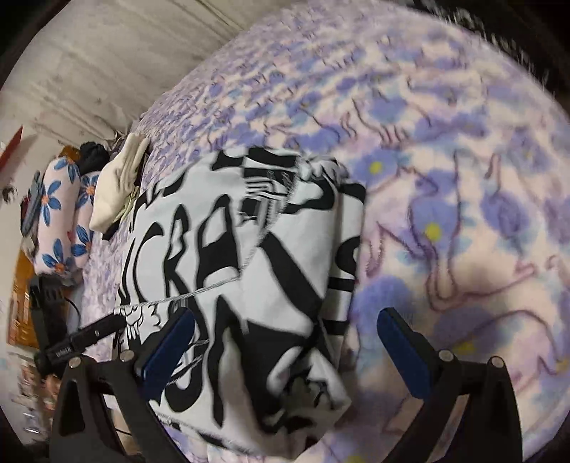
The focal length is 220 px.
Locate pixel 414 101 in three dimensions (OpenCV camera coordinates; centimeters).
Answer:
(12.6, -13.8, 15.0)

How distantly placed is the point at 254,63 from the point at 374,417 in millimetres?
604

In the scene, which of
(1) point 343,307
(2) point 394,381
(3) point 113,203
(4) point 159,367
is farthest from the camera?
(3) point 113,203

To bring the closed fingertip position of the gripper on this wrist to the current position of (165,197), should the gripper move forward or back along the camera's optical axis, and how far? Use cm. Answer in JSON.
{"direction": "forward", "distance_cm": 7.2}

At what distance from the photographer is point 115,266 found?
0.43 meters

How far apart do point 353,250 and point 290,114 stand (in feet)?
0.67

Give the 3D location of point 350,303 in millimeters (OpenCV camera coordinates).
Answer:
(42, 39, 132)

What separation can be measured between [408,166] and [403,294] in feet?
0.31

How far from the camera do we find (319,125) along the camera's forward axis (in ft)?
0.69

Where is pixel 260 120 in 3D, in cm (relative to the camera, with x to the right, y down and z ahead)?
(-3.4, -17.5, 27.5)

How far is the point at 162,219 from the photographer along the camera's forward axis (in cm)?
19.5

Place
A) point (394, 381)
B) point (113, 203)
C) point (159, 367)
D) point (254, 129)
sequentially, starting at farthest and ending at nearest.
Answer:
point (113, 203) > point (254, 129) > point (394, 381) > point (159, 367)

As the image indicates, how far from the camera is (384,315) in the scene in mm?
93

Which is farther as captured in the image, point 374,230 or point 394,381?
point 374,230

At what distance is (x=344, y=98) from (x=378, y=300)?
0.21m

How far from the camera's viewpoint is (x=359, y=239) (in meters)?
0.14

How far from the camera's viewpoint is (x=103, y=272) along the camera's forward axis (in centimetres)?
49.4

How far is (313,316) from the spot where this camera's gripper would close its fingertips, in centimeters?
2.3

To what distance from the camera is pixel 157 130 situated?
0.59m

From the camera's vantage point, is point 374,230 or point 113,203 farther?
point 113,203

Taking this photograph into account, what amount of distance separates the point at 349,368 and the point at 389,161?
0.15 m

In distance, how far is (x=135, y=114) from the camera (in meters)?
1.06

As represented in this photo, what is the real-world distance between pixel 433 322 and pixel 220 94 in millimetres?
535

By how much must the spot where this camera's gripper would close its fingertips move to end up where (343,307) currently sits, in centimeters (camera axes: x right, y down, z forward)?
(3.7, 0.5, 0.4)

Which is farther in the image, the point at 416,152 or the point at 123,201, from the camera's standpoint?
the point at 123,201

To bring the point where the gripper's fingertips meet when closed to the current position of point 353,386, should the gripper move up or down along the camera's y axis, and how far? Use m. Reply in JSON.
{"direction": "down", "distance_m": 0.051}

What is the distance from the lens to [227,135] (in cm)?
31.2
